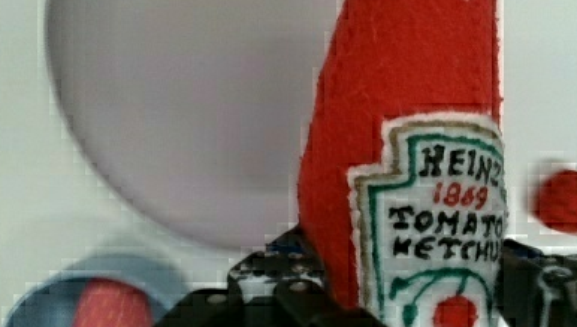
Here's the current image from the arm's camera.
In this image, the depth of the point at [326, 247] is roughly 151 mm.
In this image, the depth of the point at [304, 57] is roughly 269 mm.
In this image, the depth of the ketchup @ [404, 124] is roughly 138 mm.
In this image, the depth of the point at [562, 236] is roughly 260 mm.
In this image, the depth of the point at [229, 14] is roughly 270 mm.
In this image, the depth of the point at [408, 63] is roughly 137 mm.
